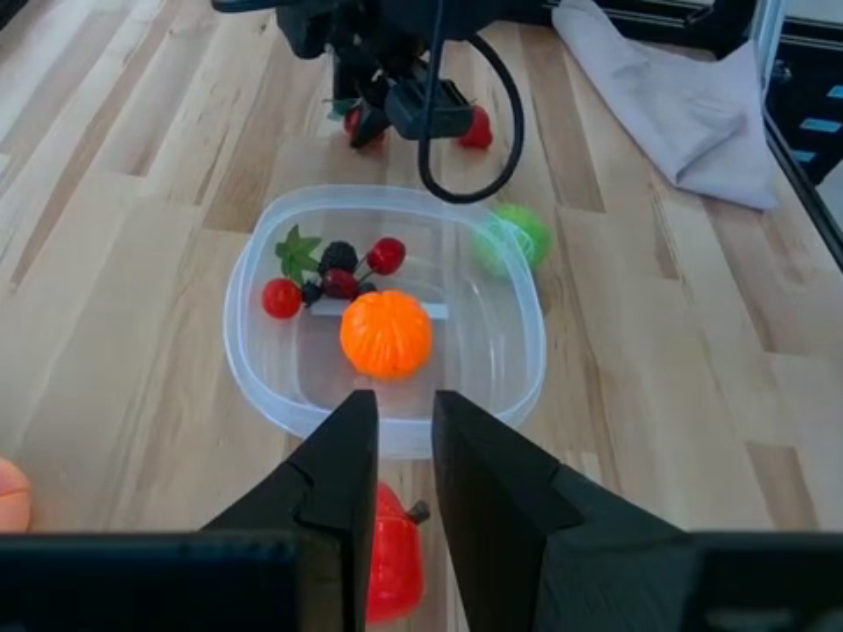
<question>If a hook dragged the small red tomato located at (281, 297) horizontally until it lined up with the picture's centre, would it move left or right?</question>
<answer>Right</answer>
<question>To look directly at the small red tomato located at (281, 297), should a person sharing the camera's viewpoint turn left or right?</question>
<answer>Left</answer>
